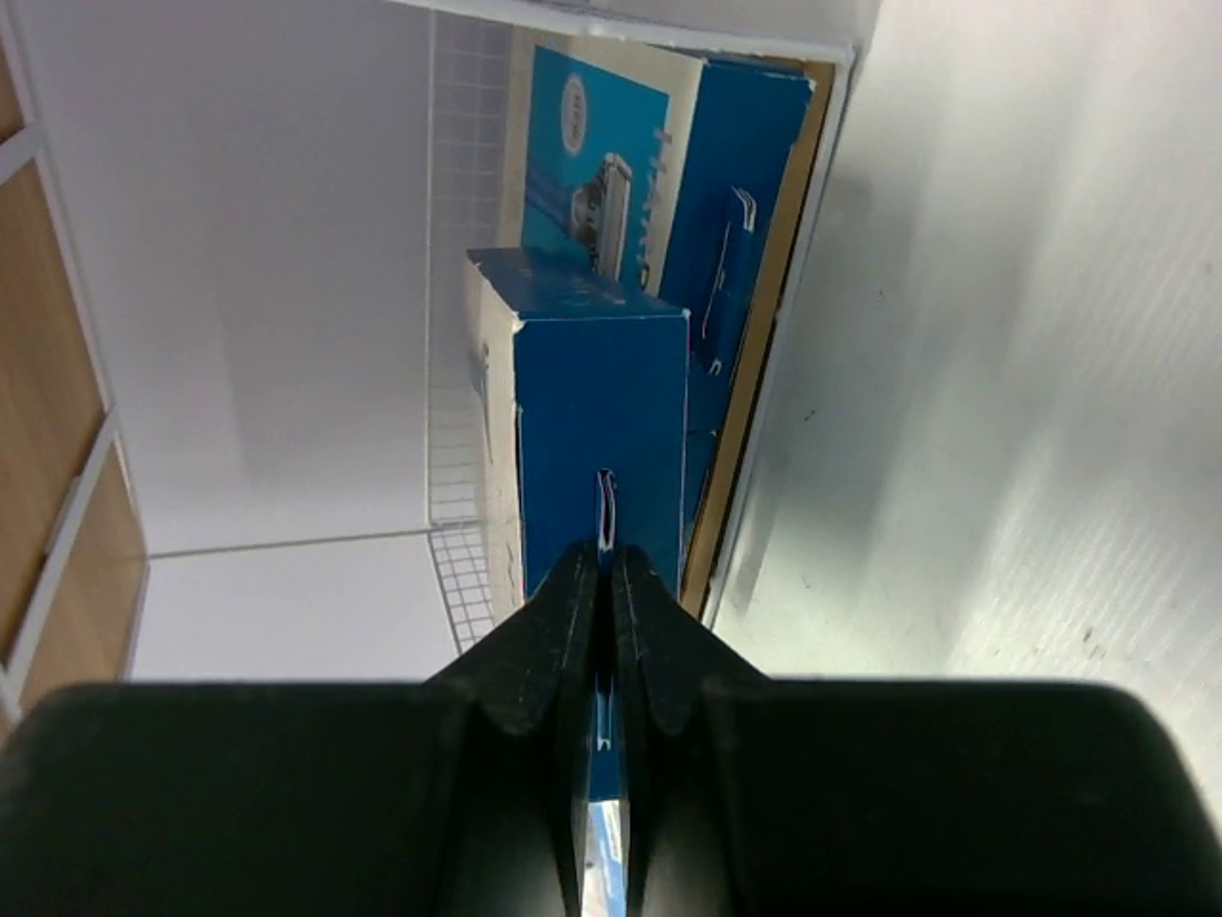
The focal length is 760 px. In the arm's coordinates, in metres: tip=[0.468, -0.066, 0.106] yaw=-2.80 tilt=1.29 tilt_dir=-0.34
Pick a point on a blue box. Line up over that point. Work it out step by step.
Blue box: pixel (579, 354)
Going straight down, the gripper lands at: (968, 504)
Offset right in the image ≈ 0.002 m
Offset up in the image ≈ 0.039 m
Image right, in the arm's axes = (cos(yaw), sin(yaw)) = (cos(-2.80), sin(-2.80)) = (-0.942, -0.335)
Image up, in the arm's axes = (-sin(yaw), cos(yaw)) = (0.335, -0.942)
Move = offset right × image right + offset up × image up = 0.002 × (-0.942, -0.335) + 0.039 × (0.335, -0.942) = (0.011, -0.037) m
New position = tip + move = (0.468, -0.066) + (0.011, -0.037) = (0.479, -0.103) m
Distance to move = √(0.011² + (-0.037)²) = 0.039 m
Already lined up (within 0.02 m)? 0.039 ≥ 0.02, so no
